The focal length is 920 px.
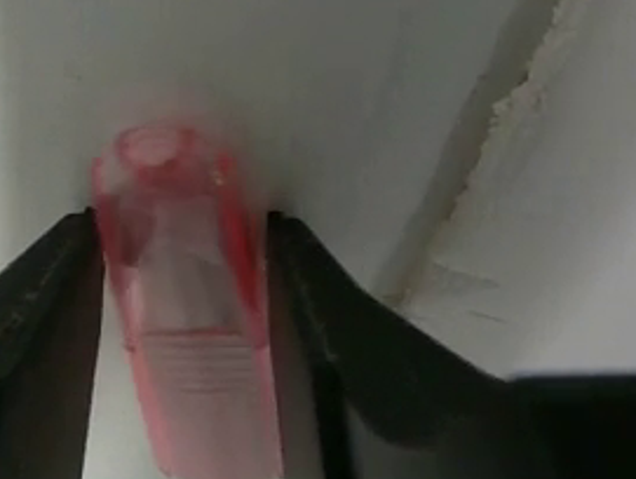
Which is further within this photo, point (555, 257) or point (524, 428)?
point (555, 257)

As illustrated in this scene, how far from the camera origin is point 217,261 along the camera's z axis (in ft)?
0.469

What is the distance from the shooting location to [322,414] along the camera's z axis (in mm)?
79

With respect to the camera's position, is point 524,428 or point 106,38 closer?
point 524,428

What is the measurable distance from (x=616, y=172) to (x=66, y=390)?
83 mm

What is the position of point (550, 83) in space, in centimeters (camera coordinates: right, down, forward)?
(3.1, -2.1, 12.6)

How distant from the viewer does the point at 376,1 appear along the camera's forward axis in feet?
0.383

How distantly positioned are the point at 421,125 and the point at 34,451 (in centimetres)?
6.8

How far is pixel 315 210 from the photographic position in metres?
0.143

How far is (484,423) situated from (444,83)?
8.9 cm

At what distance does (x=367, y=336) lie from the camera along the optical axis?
0.311 ft

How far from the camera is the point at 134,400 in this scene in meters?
0.176

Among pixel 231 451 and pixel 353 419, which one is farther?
pixel 231 451

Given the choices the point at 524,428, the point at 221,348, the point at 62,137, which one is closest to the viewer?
the point at 524,428

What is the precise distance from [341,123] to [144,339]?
5.2 cm

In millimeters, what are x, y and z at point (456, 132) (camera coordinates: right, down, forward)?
(19, -15, 132)

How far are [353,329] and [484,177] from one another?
0.050 metres

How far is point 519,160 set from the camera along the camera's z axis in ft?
0.446

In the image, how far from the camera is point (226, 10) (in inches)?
4.61

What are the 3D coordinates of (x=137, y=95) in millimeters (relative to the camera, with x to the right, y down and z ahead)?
(-25, -20, 126)

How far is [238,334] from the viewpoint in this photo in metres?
0.153

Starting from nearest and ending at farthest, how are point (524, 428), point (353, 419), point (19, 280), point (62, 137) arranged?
point (524, 428) → point (353, 419) → point (19, 280) → point (62, 137)

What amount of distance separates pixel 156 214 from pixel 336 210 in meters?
0.028
